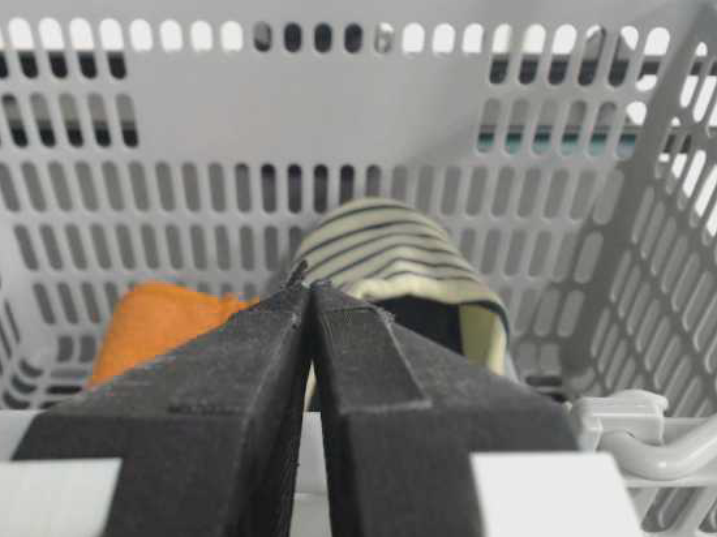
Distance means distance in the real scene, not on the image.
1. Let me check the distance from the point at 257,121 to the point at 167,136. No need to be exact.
Approximately 5 cm.
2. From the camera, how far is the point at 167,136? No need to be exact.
Approximately 41 cm.
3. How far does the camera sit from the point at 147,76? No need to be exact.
Approximately 38 cm.
